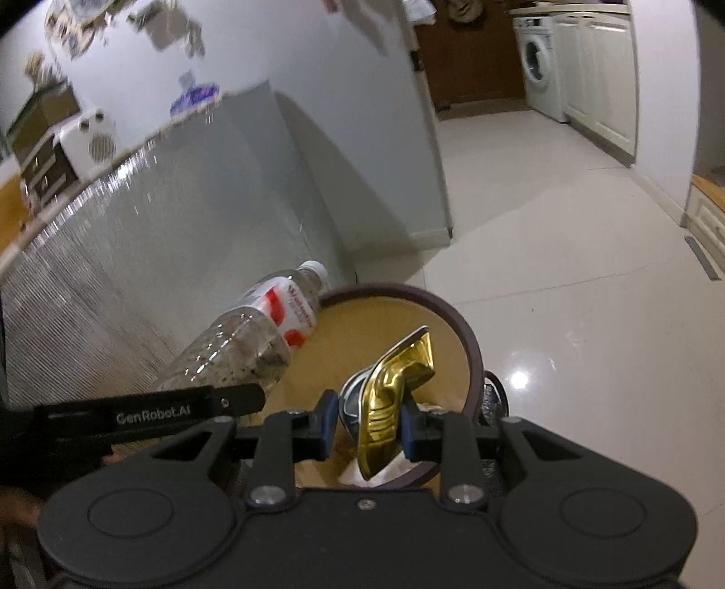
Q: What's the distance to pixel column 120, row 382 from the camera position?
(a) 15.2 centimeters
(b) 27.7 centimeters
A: (b)
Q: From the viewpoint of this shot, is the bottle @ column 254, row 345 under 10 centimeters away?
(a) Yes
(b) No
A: (b)
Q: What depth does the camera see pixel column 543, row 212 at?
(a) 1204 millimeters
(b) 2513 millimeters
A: (a)
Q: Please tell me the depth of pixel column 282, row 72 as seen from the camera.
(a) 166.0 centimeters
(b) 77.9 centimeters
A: (b)
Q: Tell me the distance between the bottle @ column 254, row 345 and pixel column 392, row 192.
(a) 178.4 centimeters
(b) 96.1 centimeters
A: (b)
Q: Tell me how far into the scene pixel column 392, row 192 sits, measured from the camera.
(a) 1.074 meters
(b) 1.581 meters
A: (a)
